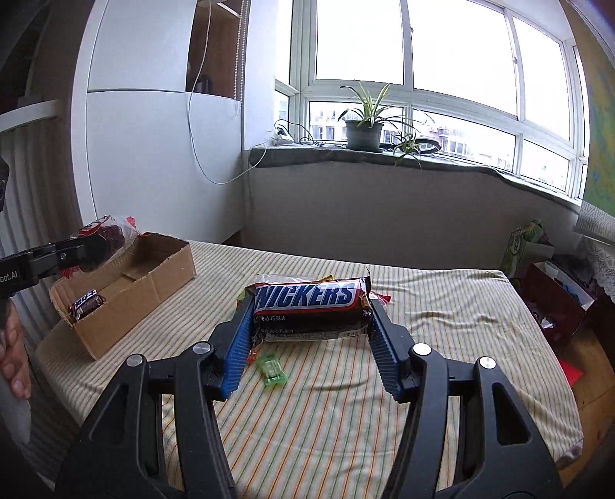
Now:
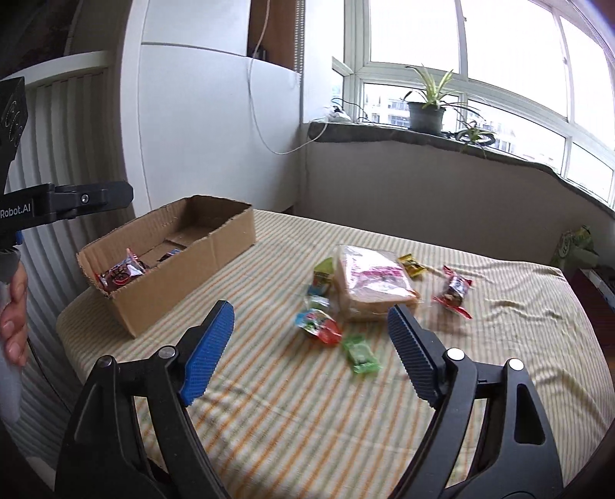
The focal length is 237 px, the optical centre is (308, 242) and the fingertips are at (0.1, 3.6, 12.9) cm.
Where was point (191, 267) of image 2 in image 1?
[137, 301]
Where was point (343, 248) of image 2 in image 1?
[263, 276]
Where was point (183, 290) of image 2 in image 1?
[131, 321]
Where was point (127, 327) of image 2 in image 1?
[89, 352]
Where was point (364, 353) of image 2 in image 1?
[274, 369]
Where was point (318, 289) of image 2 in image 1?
[241, 315]
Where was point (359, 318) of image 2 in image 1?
[273, 339]
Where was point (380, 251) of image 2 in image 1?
[303, 274]
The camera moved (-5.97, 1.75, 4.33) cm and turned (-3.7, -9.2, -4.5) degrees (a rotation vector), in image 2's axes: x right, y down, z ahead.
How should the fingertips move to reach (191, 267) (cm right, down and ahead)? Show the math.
Match in image 1: (137, 301)
Lens distortion: too large to triangulate
Depth by eye ≈ 25.7 cm
Right of the camera ≈ -13.9 cm
Down from the camera ≈ 3.0 cm
Offset = (right, down, depth) - fingertips = (-13.9, 3.0, 25.7) - (0.1, 3.6, 12.9) = (-14.0, -0.6, 12.8) cm
Between the fingers? no
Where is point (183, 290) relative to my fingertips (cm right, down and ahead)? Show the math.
Match in image 1: (131, 321)
Lens distortion: too large to triangulate
Depth by eye ≈ 25.2 cm
Right of the camera ≈ -15.0 cm
Down from the camera ≈ 5.7 cm
Offset = (right, down, depth) - fingertips = (-15.0, 5.7, 25.2) - (0.1, 3.6, 12.9) = (-15.1, 2.1, 12.3) cm
Between the fingers? no
